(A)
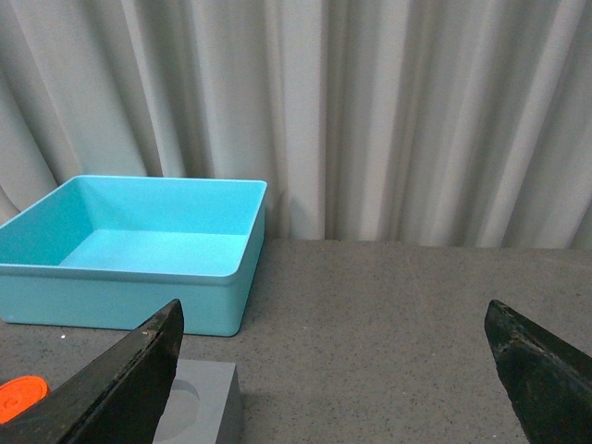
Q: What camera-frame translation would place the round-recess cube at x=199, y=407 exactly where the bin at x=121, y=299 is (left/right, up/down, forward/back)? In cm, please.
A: 12.1 cm left, 5.7 cm up and 12.8 cm forward
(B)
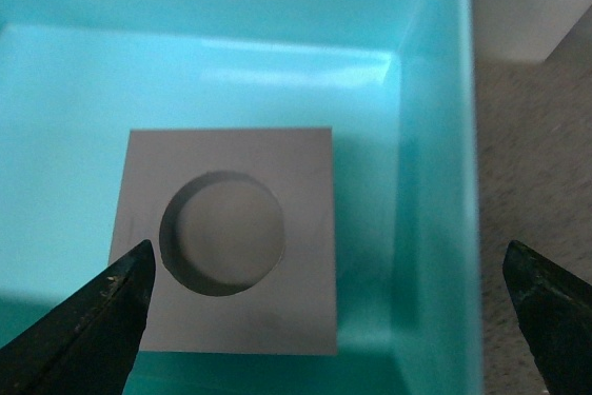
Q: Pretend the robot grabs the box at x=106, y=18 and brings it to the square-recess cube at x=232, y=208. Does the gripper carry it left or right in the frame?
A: right
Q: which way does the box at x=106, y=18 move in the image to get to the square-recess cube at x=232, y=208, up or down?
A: down
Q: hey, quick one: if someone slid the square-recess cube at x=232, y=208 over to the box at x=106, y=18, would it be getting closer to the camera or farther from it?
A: farther
